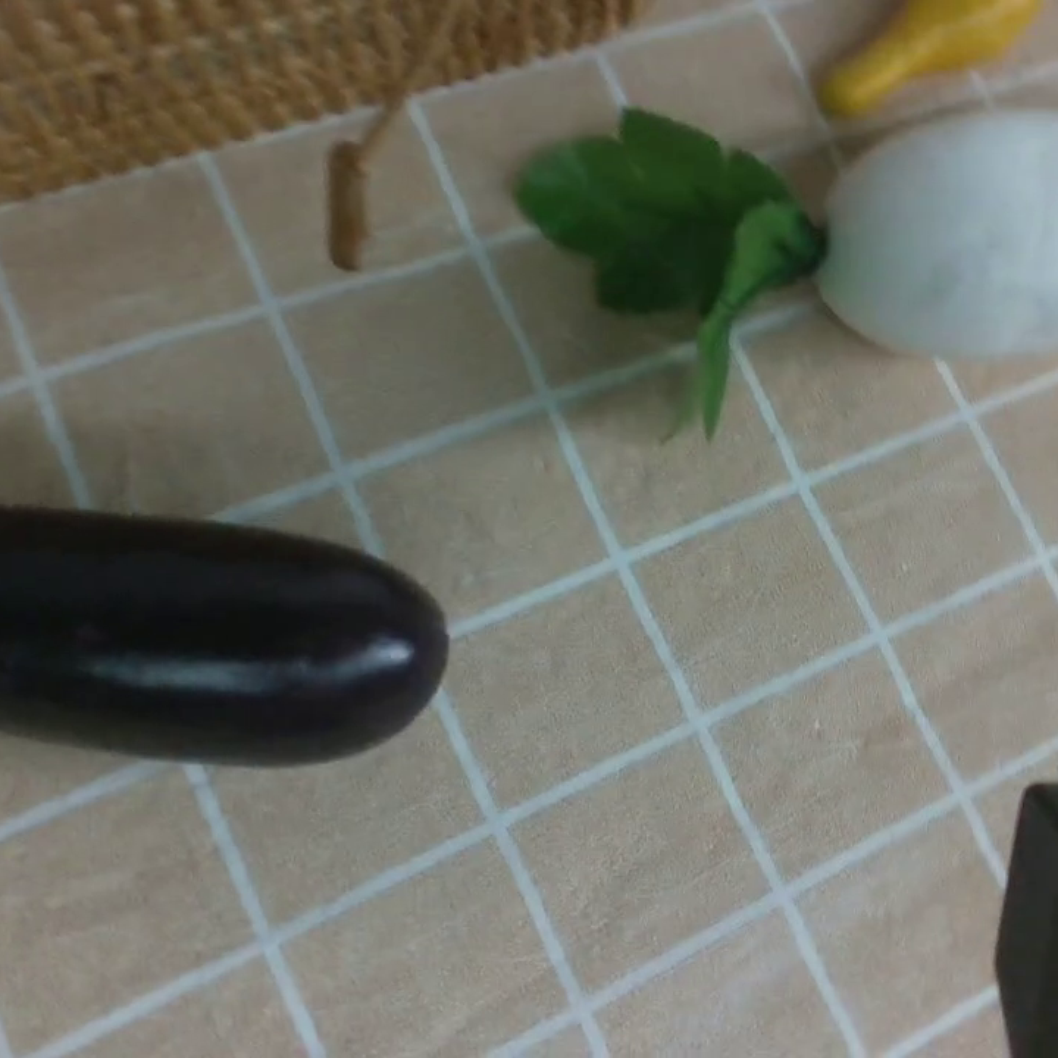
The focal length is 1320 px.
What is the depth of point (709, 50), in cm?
33.1
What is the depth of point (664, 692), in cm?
28.3
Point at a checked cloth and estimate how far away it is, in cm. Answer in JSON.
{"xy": [667, 825], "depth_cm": 27.6}
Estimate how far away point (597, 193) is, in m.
0.30
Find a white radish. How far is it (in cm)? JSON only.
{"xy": [1057, 229], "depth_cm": 27.7}
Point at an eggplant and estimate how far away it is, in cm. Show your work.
Position in the image: (52, 631)
Opposite edges: (27, 736), (49, 508)
Apparent size = sqrt((49 - 27)**2 + (736 - 508)**2) = 229 px
Real size ~ 3.8 cm
Depth = focal length * real size / apparent size = 1320 * 3.8 / 229 = 21.9 cm
